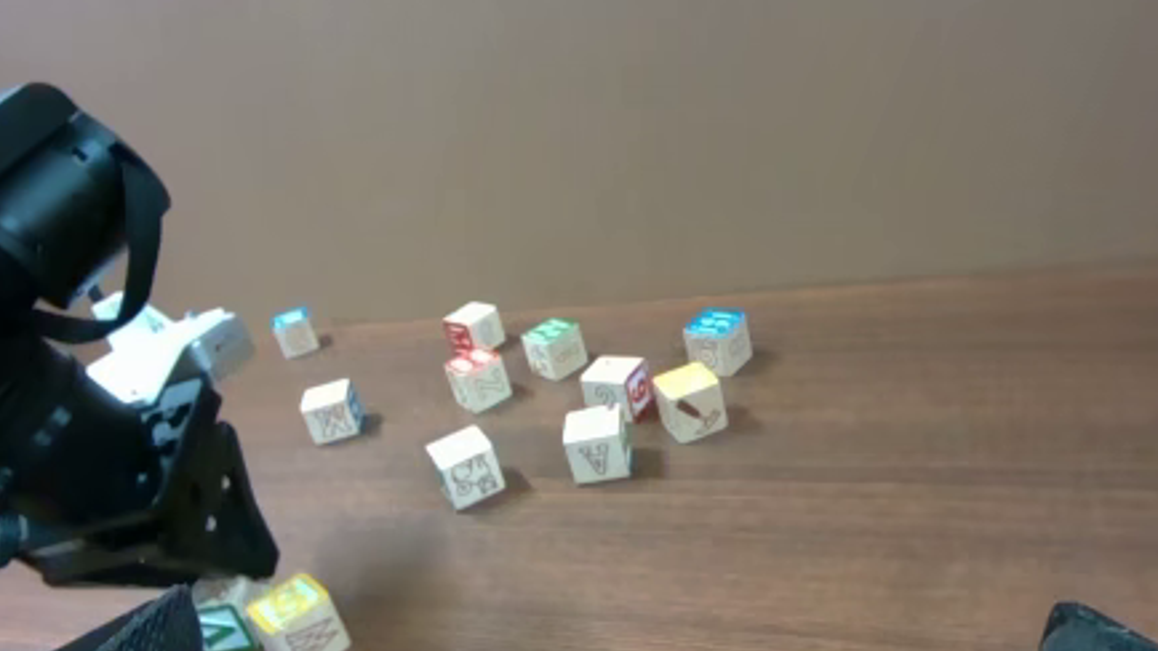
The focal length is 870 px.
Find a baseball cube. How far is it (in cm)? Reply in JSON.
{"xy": [292, 612], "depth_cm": 36.9}
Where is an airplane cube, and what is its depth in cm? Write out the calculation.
Position in the image: (617, 377)
Edges: (583, 388), (649, 388)
Size in the image = 649 - 583 = 66 px
Real size ~ 3.9 cm
Distance = focal length * real size / size in the image = 870 * 3.9 / 66 = 51.4 cm
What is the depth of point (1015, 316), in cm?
52.0
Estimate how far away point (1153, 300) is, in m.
0.499
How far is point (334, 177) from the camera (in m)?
0.712
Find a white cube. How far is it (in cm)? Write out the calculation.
Position in the image: (462, 457)
Edges: (454, 435), (481, 499)
Size in the image = sqrt((481 - 454)**2 + (499 - 435)**2) = 69 px
Real size ~ 3.7 cm
Distance = focal length * real size / size in the image = 870 * 3.7 / 69 = 46.7 cm
